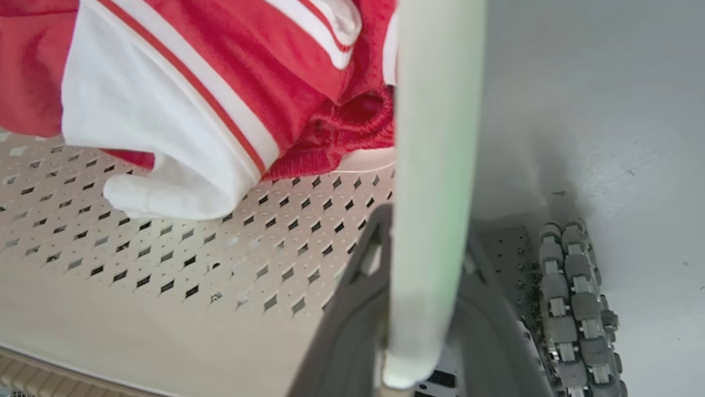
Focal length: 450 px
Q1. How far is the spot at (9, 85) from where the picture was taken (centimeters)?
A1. The scene depth at the spot at (9, 85) is 22.1 centimeters.

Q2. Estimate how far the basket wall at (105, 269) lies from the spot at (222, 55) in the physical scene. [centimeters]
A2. The segment joining the spot at (222, 55) and the basket wall at (105, 269) has a length of 11.3 centimeters.

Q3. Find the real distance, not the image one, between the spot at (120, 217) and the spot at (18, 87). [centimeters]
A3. The spot at (18, 87) lies at a distance from the spot at (120, 217) of about 7.3 centimeters.

